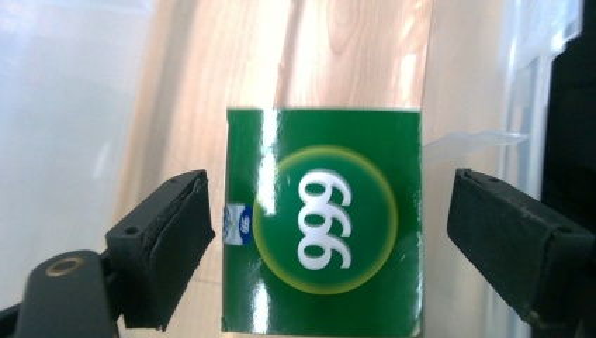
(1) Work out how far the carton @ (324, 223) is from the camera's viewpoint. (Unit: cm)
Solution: 10.9 cm.
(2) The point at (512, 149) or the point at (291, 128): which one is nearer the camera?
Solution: The point at (291, 128).
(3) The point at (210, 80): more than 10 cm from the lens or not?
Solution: Yes.
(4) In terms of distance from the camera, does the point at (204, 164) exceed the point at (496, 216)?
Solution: Yes.
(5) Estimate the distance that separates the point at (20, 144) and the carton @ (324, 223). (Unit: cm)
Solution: 22.7 cm.
